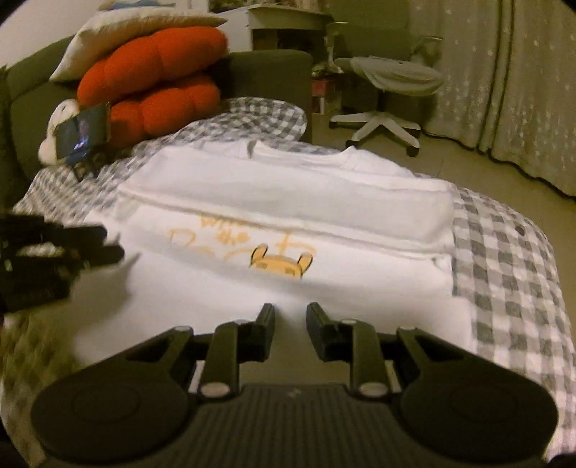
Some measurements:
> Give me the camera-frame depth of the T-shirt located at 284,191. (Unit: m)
0.268 m.
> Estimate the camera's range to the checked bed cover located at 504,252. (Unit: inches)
It's about 8.3 in away.
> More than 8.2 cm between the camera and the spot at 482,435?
No.
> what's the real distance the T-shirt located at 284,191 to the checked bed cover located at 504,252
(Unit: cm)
Looks like 23.8 cm.
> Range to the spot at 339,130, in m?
The depth is 1.503 m.
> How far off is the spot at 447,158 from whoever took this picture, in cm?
The camera is 129.6 cm from the spot at 447,158.
